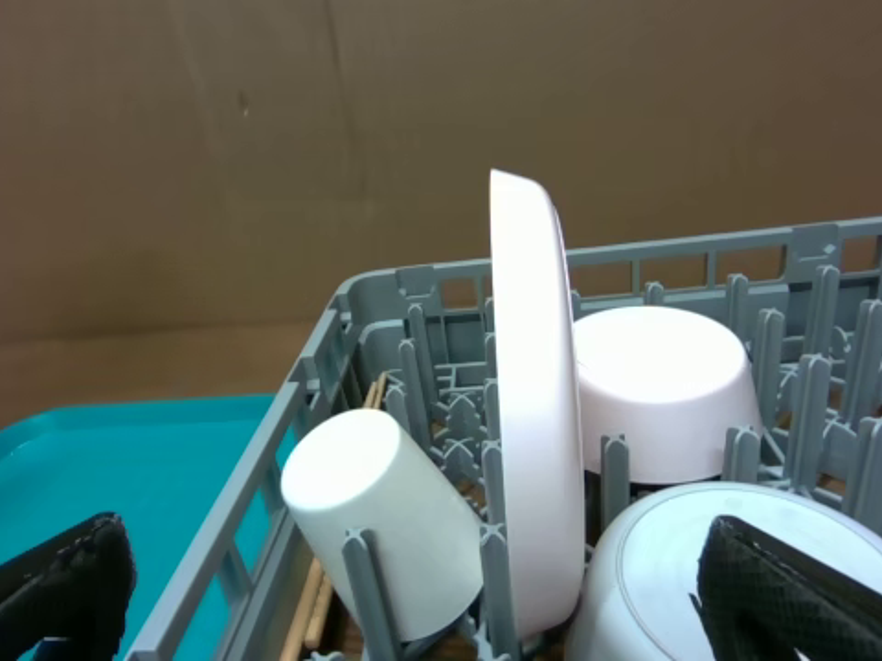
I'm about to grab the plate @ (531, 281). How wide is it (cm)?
Somewhere near 2.2 cm.
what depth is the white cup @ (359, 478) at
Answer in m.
Somewhere near 0.236 m.
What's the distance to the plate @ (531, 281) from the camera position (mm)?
It's 173 mm away.
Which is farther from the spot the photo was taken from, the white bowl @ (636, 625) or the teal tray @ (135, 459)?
The teal tray.
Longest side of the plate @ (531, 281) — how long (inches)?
I'd guess 5.6 in.
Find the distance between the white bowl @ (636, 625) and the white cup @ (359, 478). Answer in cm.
Around 11.1 cm, point to point.
